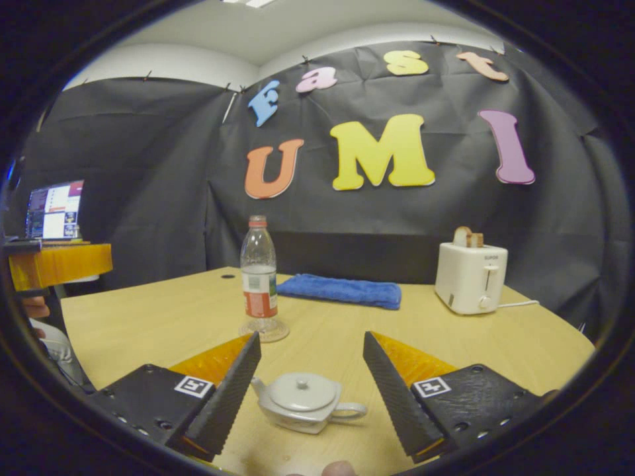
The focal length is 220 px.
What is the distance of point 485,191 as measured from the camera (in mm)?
477

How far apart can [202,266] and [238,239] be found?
304mm

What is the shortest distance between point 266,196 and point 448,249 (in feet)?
2.435

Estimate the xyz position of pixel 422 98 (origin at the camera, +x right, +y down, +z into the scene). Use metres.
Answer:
(0.408, -0.618, 0.570)

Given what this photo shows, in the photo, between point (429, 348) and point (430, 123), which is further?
point (430, 123)

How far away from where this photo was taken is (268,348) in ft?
0.917

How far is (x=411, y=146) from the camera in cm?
61.1

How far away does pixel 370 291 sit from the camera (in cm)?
53.1

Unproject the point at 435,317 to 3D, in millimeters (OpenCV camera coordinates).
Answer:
(257, 192, 376)

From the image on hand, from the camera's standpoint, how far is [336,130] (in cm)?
76.2

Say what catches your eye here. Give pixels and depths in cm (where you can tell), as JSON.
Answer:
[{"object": "folded blue towel", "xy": [338, 291], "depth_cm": 52.3}, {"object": "bottle", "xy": [258, 277], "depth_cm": 31.8}, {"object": "white toaster", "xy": [471, 277], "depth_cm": 34.7}, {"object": "wooden table", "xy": [484, 357]}, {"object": "small white teapot", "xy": [302, 402], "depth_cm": 10.8}]

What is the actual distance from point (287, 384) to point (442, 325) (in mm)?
344

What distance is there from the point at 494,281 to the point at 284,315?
465mm

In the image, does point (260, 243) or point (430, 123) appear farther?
point (430, 123)

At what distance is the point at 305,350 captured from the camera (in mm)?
280

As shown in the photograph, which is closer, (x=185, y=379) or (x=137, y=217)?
(x=185, y=379)

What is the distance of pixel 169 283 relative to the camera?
0.585 metres

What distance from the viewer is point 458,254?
0.392 meters
